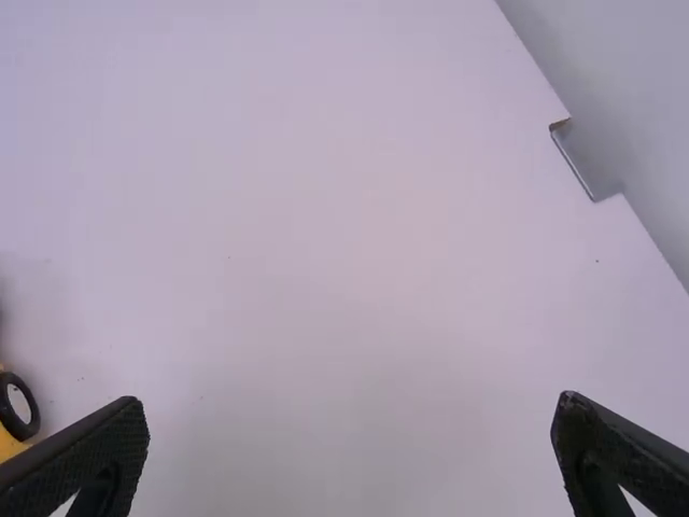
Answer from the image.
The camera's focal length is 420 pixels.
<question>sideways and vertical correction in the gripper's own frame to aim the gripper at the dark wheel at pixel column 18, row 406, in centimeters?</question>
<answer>Left by 12.0cm, then down by 4.1cm.</answer>
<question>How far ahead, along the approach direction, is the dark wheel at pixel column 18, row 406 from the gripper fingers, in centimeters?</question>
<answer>~4.4cm.</answer>
